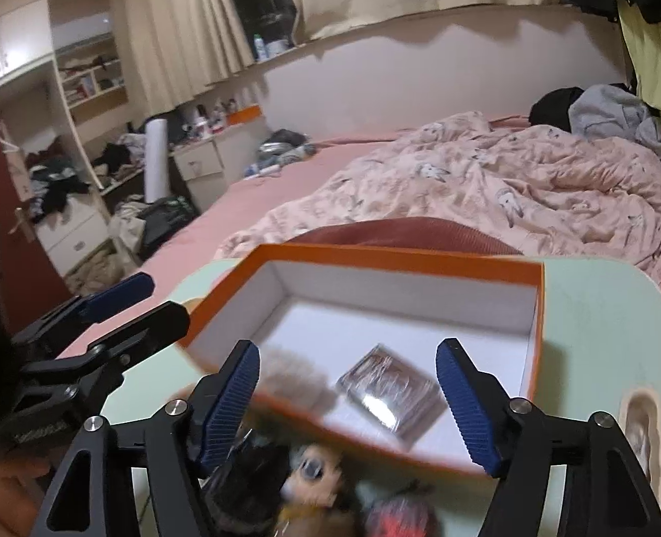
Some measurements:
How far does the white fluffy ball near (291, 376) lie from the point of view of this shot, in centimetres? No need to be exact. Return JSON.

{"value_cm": 24}

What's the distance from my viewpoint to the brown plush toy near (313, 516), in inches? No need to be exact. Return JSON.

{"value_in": 4}

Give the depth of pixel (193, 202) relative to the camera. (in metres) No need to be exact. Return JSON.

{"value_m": 1.70}

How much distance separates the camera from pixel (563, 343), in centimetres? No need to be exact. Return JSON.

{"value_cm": 17}

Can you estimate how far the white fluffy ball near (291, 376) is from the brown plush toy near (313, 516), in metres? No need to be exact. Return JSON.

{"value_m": 0.13}

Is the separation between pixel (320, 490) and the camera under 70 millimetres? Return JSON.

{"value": false}

